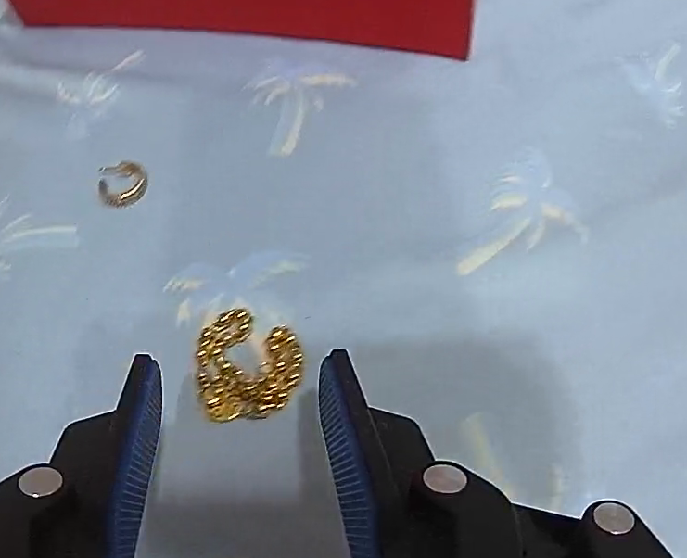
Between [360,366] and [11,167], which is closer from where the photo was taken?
[360,366]

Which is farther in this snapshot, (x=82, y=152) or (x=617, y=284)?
(x=82, y=152)

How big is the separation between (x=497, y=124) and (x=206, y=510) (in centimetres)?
16.0

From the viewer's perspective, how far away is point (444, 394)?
14.7 cm

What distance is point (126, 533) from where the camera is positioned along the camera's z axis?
0.077 m

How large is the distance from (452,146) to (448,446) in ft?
0.341

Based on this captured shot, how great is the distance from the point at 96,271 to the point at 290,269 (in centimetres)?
6.2

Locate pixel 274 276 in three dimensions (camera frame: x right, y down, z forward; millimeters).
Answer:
(-20, -1, 168)

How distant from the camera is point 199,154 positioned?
0.644 ft

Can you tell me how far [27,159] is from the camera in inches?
7.82

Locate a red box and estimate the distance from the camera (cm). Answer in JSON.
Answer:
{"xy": [237, 7], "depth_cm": 22.0}

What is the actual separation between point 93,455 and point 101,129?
16.0cm

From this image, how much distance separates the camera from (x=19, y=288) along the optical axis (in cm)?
16.6

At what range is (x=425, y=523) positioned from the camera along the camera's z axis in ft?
0.256

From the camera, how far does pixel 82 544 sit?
0.067 meters

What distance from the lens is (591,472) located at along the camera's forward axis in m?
0.134

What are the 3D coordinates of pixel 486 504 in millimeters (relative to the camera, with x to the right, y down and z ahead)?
(22, 33, 78)

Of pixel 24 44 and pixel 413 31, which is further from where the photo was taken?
pixel 24 44
